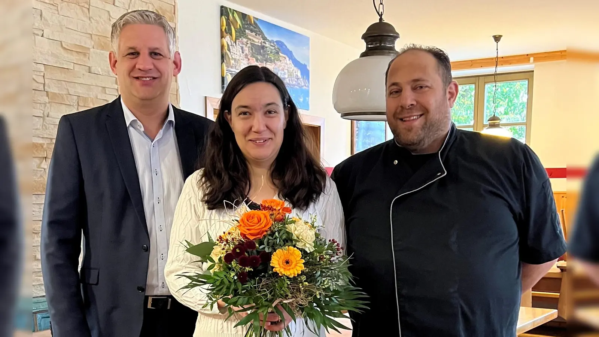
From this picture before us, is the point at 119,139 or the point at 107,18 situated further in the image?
the point at 107,18

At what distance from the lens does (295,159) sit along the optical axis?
170 centimetres

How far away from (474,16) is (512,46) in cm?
184

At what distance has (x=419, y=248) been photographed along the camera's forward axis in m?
1.55

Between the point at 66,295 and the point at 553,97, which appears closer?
the point at 553,97

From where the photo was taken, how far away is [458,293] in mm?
1506

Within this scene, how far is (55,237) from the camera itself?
1.55m

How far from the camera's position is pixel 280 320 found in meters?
1.31

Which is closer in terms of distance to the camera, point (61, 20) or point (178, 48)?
point (61, 20)

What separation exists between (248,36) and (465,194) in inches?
149

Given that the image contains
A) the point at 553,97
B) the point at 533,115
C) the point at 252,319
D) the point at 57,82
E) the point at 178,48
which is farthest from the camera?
the point at 533,115

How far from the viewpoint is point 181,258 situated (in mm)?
1447

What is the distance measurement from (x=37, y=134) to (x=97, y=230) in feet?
5.56

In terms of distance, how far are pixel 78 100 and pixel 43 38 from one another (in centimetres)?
42

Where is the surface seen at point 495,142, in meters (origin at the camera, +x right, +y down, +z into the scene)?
(0.66, -0.09, 1.65)

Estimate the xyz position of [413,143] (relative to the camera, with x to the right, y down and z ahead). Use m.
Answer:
(0.39, -0.09, 1.65)

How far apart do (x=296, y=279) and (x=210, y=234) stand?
0.38 m

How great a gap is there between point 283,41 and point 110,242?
4233 millimetres

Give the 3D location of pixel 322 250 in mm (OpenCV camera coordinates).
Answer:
(60, 214, 1274)

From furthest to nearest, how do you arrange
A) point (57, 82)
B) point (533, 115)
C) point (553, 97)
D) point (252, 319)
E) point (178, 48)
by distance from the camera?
point (533, 115)
point (178, 48)
point (57, 82)
point (252, 319)
point (553, 97)

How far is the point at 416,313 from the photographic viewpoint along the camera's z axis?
1545 mm

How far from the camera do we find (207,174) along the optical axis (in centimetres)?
159

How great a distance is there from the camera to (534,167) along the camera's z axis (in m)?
1.58
